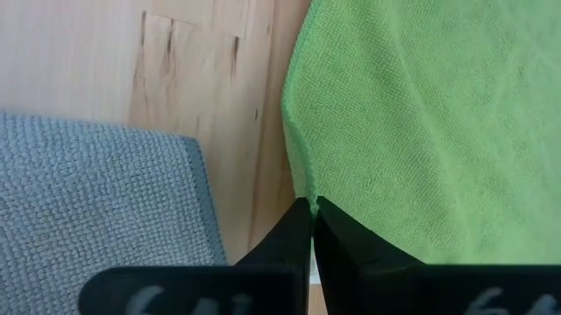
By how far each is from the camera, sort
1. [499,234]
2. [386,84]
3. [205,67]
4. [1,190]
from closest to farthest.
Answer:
[1,190]
[205,67]
[386,84]
[499,234]

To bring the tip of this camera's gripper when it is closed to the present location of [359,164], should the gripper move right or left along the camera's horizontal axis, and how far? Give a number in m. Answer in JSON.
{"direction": "right", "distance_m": 0.029}

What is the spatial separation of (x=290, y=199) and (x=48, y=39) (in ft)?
0.36

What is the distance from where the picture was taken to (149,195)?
9.8cm

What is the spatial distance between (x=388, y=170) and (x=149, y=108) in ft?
0.39

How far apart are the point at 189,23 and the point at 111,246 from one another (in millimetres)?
89

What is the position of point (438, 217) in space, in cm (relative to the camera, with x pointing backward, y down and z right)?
(-16.4, 3.3, 9.1)

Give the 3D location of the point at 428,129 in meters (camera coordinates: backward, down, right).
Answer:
(-0.160, -0.017, 0.082)

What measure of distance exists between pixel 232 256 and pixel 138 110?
0.07 m

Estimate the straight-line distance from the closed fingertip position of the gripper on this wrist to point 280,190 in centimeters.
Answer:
2.7

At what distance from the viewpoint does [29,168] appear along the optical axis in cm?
8.5

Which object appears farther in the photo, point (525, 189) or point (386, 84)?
point (525, 189)

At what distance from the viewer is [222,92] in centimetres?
12.1

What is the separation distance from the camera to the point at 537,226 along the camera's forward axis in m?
0.21

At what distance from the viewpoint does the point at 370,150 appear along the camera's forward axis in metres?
0.15

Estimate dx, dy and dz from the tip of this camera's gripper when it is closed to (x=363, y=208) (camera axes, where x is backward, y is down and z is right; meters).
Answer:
(-0.039, 0.006, 0.032)

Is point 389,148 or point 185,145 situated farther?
point 389,148

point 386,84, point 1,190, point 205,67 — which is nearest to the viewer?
point 1,190

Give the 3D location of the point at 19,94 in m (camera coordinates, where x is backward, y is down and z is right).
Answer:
(-0.095, -0.022, -0.089)

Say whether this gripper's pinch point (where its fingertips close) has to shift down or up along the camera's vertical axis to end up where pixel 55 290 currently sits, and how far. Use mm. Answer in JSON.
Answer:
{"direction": "down", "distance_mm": 22}

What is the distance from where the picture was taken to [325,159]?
0.14 m

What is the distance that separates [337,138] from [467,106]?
9.7 centimetres

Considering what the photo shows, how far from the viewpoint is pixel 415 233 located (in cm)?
16.1

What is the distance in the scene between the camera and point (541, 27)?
202 millimetres

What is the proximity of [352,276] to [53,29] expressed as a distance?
0.12 meters

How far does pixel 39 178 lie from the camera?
0.09 m

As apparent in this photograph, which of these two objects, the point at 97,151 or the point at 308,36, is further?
the point at 308,36
